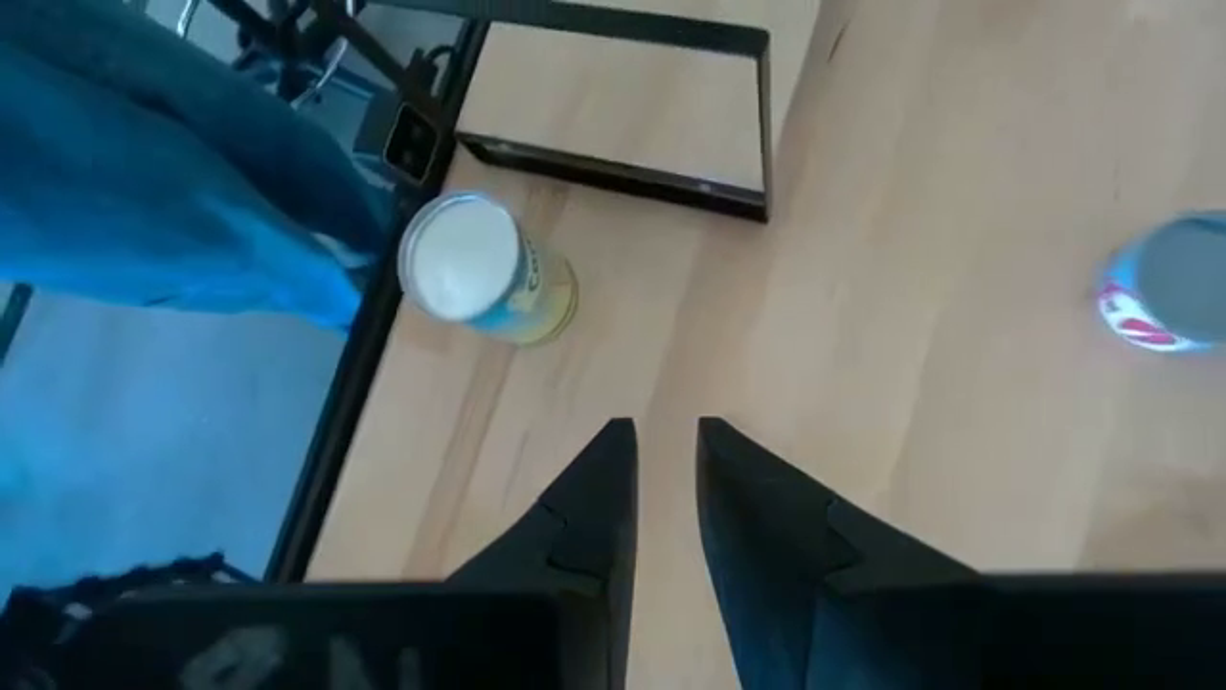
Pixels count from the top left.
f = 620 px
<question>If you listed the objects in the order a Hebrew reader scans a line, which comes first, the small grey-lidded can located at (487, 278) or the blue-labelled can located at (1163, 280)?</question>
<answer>the blue-labelled can</answer>
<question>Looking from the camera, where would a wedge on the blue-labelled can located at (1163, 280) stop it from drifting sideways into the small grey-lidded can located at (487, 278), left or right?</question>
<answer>left</answer>
